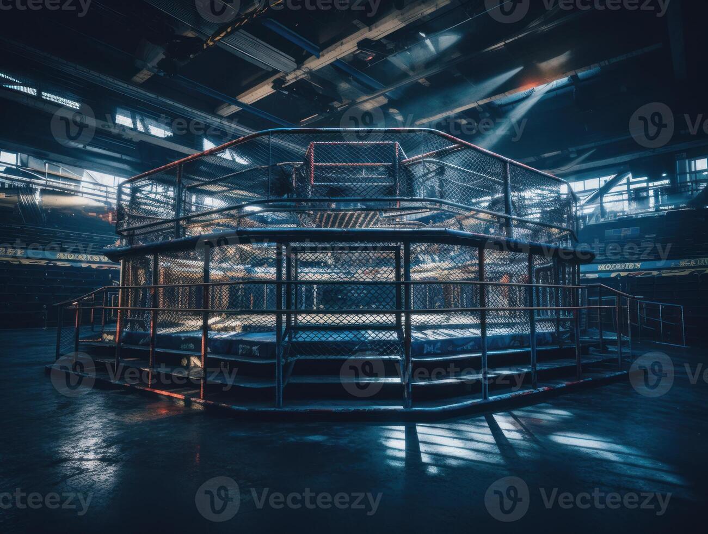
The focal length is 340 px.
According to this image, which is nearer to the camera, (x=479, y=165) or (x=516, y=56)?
(x=479, y=165)

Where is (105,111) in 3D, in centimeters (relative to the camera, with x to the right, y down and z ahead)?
(-854, -533, 1170)

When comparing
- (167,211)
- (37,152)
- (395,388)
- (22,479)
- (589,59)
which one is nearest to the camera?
(22,479)

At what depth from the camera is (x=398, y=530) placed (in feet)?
6.11

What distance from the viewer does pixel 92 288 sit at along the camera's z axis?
57.9 feet

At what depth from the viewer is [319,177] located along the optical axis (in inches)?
281

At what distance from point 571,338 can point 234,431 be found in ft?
20.6

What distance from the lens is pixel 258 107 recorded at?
13.0 m

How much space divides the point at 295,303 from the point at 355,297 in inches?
33.5

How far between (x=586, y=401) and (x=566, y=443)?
174cm

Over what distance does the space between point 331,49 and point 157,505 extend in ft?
34.5

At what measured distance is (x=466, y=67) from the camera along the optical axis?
34.2 feet

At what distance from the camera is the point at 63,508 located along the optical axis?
2.08 meters

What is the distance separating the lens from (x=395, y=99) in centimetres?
1232

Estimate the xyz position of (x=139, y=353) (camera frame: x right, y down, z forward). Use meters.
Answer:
(-3.81, 1.53, 6.04)

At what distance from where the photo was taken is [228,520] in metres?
1.95

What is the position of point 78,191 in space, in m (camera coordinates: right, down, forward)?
(-14.90, -4.08, 18.44)

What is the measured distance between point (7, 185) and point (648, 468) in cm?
2535

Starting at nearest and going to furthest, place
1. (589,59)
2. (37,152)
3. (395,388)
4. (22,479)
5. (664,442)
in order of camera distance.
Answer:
(22,479)
(664,442)
(395,388)
(589,59)
(37,152)

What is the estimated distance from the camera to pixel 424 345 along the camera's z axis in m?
4.57

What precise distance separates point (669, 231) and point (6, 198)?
32977 millimetres

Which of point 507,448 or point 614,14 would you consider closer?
point 507,448

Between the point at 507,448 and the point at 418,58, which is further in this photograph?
the point at 418,58
